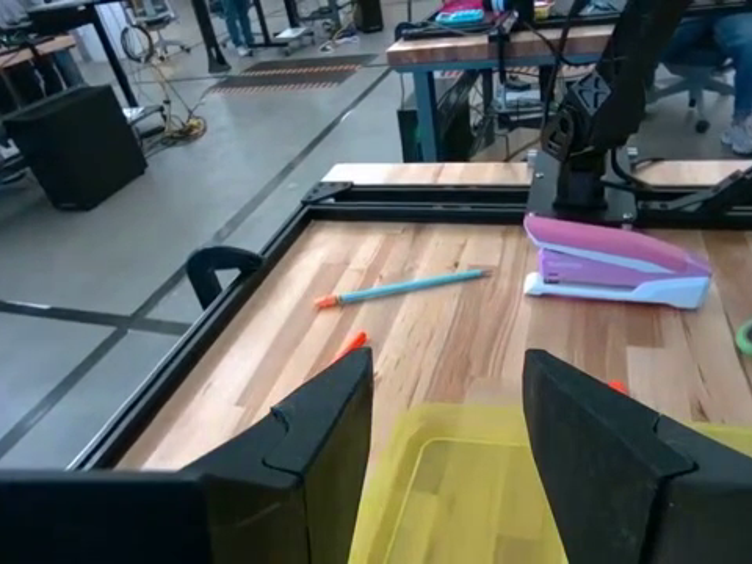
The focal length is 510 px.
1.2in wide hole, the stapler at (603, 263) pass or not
No.
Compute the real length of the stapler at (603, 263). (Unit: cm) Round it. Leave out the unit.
15
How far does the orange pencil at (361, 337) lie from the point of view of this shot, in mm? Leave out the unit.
508
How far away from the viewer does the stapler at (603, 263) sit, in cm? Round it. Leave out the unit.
48
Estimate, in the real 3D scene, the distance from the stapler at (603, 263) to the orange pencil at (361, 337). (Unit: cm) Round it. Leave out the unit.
24
